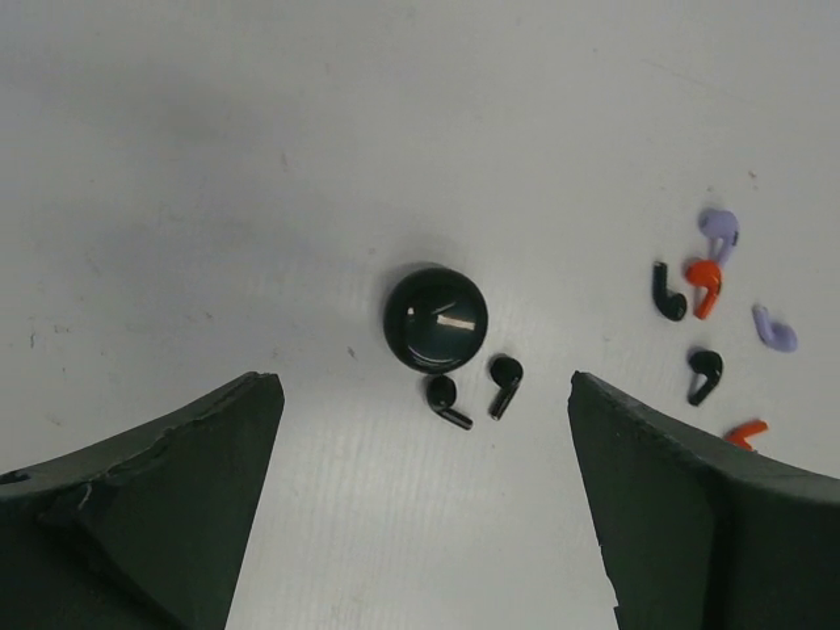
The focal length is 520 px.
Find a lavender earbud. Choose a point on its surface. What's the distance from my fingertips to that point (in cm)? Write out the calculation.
Where the fingertips would meet: at (420, 382), depth ≈ 14.9 cm
Lavender earbud: at (777, 335), depth ≈ 29.3 cm
Forward = object depth − fingertip depth = 29.3 − 14.9 = 14.4 cm
Right of the fingertips ≈ 20.5 cm
Down from the fingertips ≈ -0.9 cm
Distance = √(forward² + right² + down²) = √(14.4² + 20.5² + (-0.9)²) = 25.1 cm
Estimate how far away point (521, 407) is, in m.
0.267
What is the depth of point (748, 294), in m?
0.289
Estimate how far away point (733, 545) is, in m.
0.067
